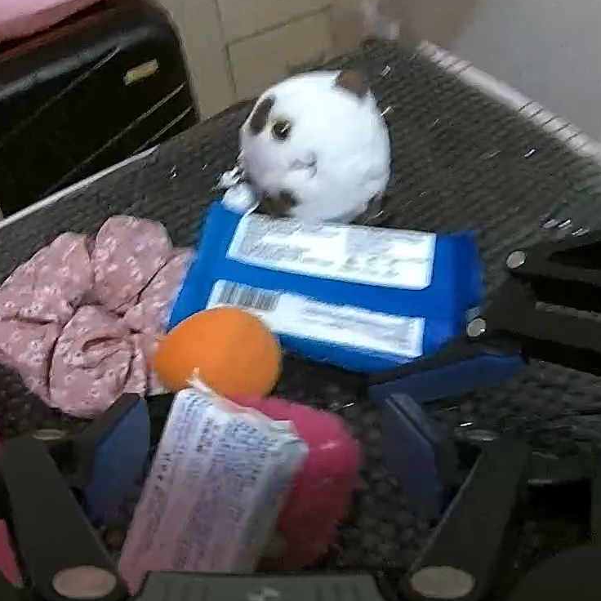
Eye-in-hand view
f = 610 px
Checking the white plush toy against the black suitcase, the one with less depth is the white plush toy.
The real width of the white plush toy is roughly 7.0 cm.
